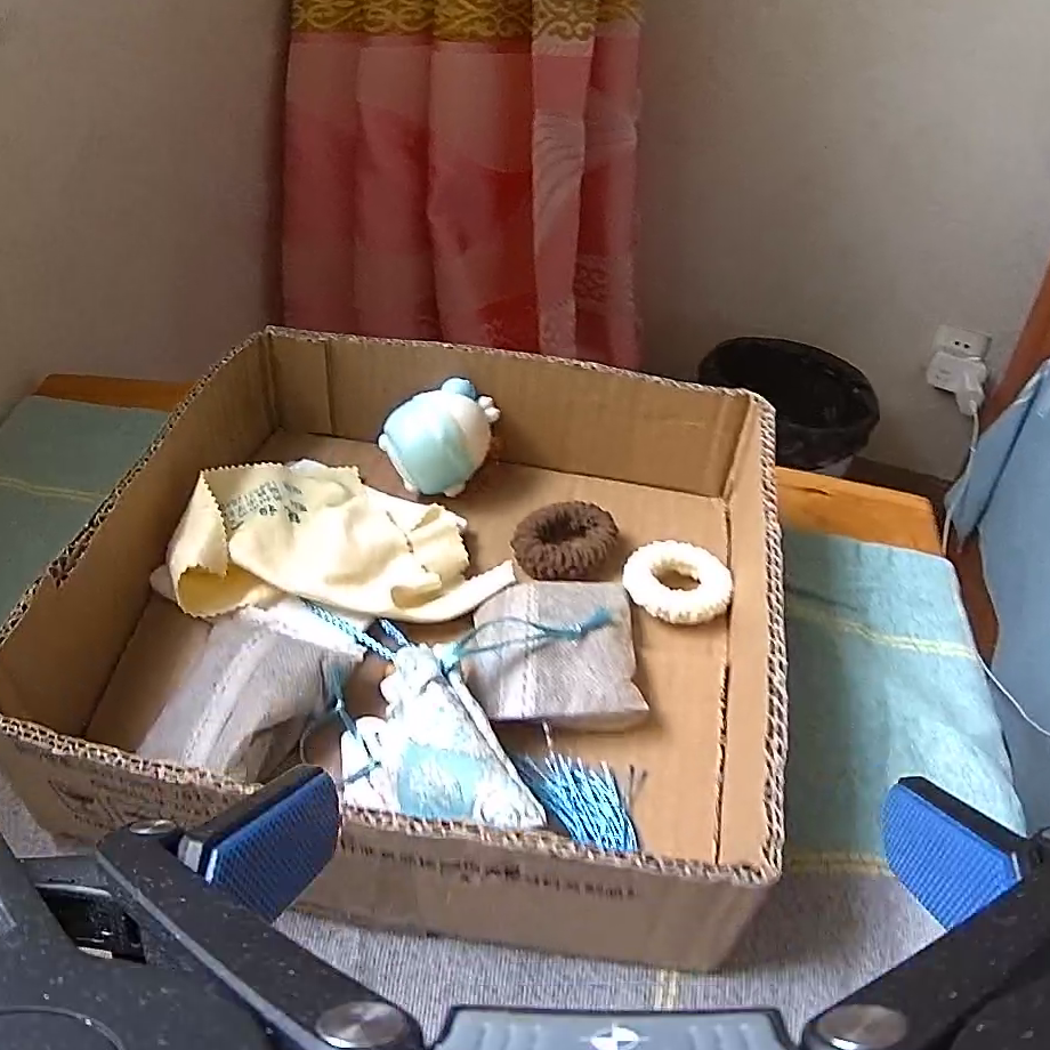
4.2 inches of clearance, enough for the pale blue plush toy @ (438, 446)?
yes
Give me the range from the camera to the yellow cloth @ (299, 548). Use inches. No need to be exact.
around 13 inches
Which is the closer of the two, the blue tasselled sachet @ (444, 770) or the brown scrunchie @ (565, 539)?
the blue tasselled sachet
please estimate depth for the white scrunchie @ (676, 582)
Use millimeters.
around 381 millimeters
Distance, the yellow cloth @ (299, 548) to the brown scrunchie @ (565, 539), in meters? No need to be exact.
around 0.12 meters
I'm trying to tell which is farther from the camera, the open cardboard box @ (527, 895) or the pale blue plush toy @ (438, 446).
the pale blue plush toy
